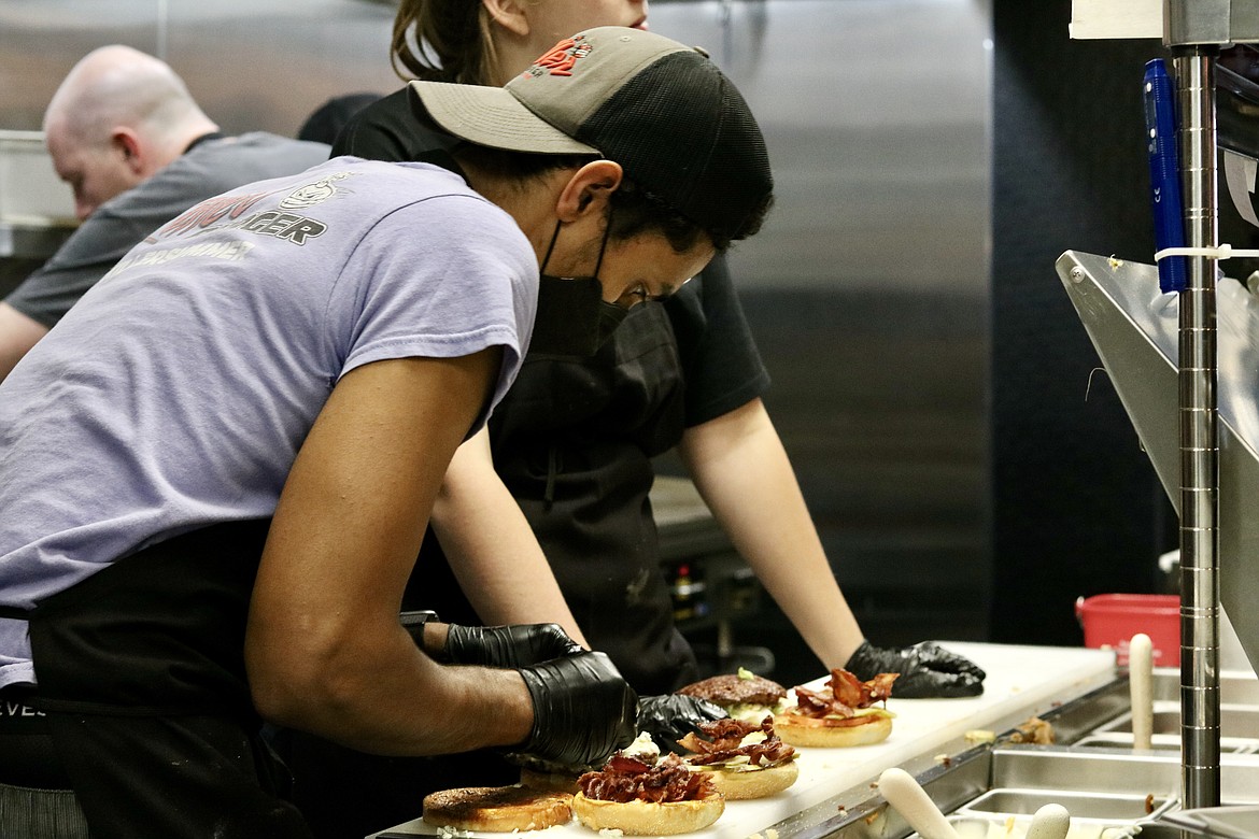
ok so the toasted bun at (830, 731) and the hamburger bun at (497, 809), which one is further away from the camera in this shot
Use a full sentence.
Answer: Between the toasted bun at (830, 731) and the hamburger bun at (497, 809), the more distant from the lens is the toasted bun.
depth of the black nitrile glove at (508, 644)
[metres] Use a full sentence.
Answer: The black nitrile glove at (508, 644) appears at a camera distance of 1.931 m.
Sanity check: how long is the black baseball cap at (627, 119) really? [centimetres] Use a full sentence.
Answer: Measured end to end, the black baseball cap at (627, 119) is approximately 28.0 cm.
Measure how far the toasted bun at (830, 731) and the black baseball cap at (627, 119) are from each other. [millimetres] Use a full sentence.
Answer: The real-world distance between the toasted bun at (830, 731) and the black baseball cap at (627, 119) is approximately 596 mm.
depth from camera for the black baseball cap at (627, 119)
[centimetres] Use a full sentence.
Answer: The depth of the black baseball cap at (627, 119) is 178.9 cm.
